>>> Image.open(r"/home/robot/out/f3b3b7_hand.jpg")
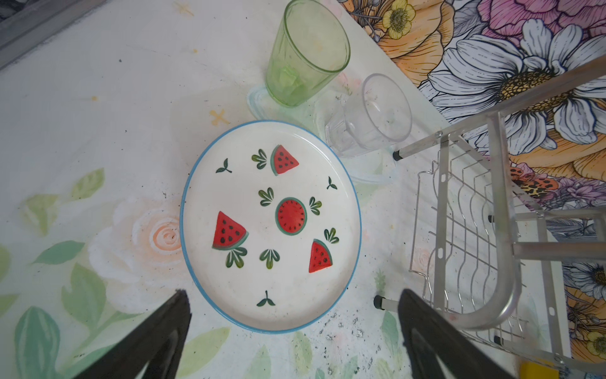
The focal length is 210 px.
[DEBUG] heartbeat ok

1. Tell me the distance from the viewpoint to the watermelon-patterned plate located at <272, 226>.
That's 9.1 inches.
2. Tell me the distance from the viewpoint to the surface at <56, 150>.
Maybe 7.2 inches.
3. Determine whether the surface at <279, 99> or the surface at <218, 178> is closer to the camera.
The surface at <218, 178> is nearer.
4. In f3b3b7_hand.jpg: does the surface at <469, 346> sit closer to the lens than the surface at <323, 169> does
Yes
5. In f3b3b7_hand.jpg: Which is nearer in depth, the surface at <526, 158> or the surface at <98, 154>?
The closer one is the surface at <98, 154>.
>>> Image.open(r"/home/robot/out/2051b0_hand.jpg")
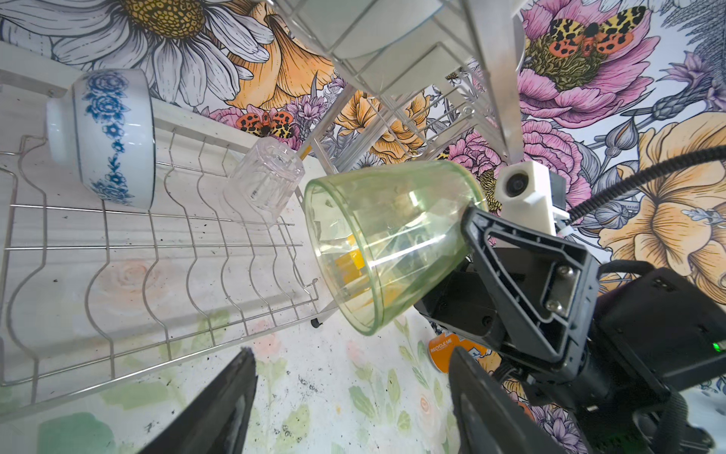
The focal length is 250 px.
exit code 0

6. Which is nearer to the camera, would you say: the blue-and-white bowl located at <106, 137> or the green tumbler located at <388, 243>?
The green tumbler, by the look of it.
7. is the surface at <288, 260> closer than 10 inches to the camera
No
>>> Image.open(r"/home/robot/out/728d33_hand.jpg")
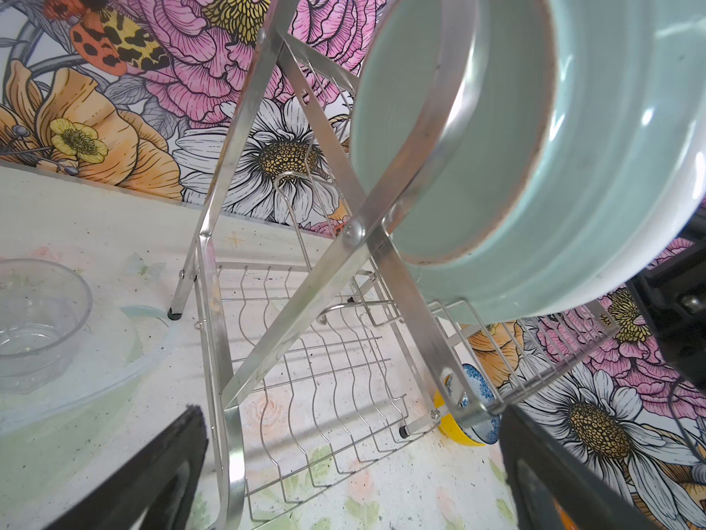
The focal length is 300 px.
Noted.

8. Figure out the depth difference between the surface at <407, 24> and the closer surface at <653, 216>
2.1 inches.
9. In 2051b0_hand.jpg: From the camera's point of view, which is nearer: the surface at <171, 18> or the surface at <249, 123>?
The surface at <171, 18> is the nearer one.
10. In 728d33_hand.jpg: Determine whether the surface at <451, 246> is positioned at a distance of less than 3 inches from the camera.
No
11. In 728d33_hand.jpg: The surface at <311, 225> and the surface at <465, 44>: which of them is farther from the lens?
That would be the surface at <311, 225>.
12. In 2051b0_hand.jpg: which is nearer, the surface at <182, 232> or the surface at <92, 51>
The surface at <182, 232> is closer.
